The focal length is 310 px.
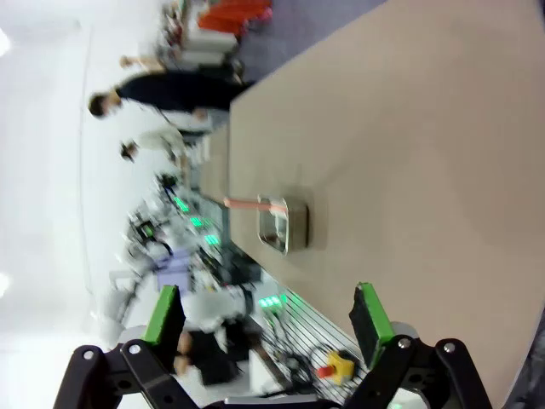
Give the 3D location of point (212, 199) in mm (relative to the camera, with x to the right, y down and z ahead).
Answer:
(-506, -84, 2508)

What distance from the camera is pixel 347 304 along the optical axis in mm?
562

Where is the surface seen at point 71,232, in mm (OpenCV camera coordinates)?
(-2631, 288, 3423)

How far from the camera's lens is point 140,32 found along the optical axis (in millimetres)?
3400

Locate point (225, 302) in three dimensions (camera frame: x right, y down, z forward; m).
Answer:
(-0.182, 0.346, 1.108)

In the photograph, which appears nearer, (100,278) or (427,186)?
(427,186)

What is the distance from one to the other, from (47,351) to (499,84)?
5.299 meters

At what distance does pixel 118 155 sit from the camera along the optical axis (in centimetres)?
356.7

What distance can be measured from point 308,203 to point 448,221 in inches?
14.46

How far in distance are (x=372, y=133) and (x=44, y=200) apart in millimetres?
4137

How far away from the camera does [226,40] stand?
11.659 ft

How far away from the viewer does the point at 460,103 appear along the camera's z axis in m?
0.318

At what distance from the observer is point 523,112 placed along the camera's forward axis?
0.239 meters

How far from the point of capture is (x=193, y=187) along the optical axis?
4022mm

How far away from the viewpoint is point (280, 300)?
1.170m

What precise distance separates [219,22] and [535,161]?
3.451 meters

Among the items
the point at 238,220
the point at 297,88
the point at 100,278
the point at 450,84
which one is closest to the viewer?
the point at 450,84

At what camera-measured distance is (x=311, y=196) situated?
2.223ft

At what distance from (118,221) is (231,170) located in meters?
3.069

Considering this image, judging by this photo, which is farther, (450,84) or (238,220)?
(238,220)

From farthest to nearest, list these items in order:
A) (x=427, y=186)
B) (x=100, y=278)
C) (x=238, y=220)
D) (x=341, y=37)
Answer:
(x=100, y=278) > (x=238, y=220) > (x=341, y=37) > (x=427, y=186)

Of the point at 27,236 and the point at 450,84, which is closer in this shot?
the point at 450,84

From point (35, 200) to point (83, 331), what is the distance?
197.2 cm
